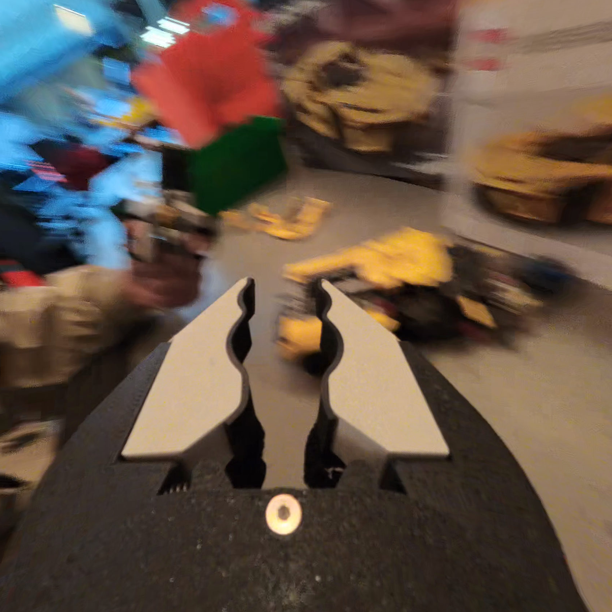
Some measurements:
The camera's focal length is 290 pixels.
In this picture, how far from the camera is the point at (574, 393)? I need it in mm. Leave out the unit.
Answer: 212
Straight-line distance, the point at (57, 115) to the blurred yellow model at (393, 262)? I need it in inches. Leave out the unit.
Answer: 265.1
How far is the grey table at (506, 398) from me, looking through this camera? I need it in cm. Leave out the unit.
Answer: 22.3
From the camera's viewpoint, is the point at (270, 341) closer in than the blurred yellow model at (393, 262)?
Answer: no
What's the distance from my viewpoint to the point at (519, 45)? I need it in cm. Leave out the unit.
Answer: 23.0
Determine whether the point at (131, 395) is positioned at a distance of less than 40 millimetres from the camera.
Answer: no
